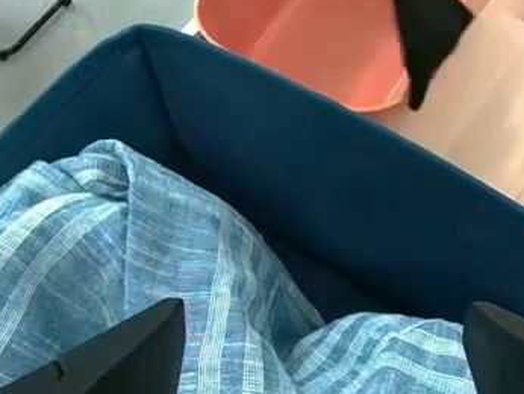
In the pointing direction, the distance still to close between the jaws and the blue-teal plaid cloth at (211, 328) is 0.073 meters.
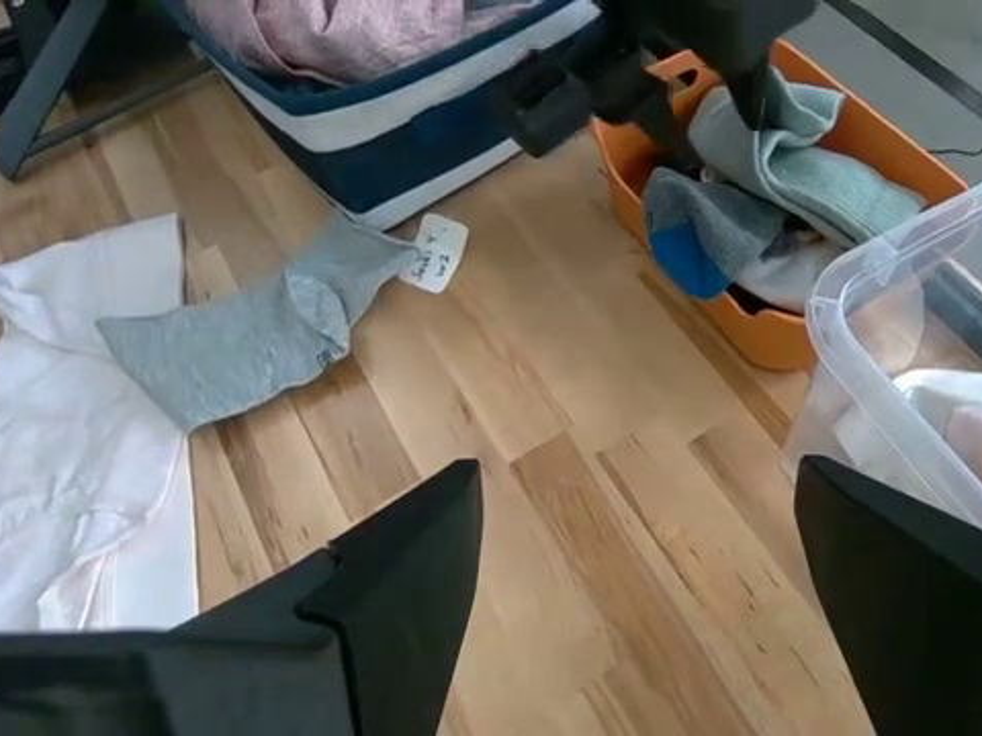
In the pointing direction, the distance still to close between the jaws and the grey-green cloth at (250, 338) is 0.281 meters.
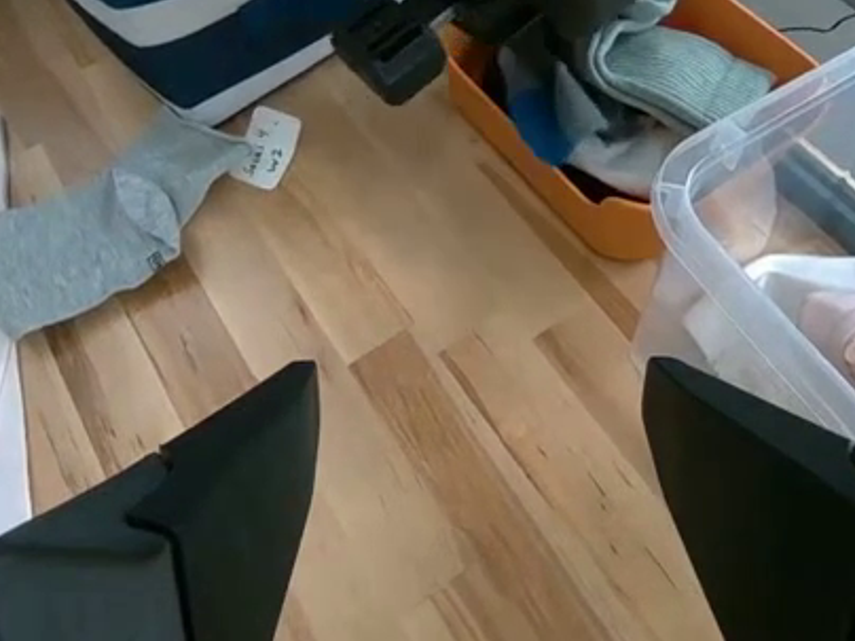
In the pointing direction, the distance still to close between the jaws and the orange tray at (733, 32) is 0.313 meters.
